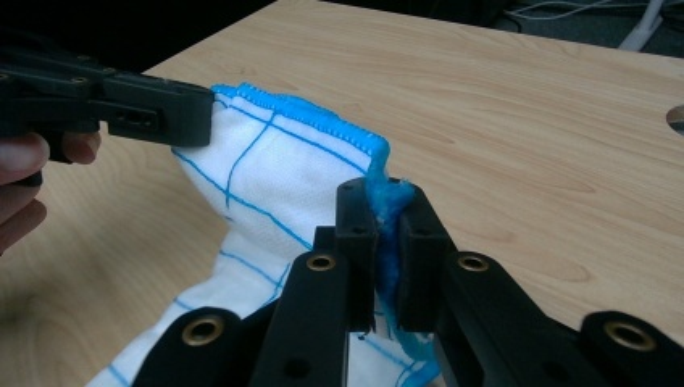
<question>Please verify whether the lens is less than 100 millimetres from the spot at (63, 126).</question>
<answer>No.</answer>
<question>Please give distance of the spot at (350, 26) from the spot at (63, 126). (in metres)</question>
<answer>0.383 metres or so.</answer>
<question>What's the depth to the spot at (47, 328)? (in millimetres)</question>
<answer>Looks like 221 millimetres.</answer>
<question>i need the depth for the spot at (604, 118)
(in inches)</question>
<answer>The spot at (604, 118) sits about 10.4 inches away.</answer>
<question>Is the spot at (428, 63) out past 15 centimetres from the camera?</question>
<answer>Yes.</answer>
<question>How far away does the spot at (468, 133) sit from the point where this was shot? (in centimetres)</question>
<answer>It's about 27.8 centimetres away.</answer>
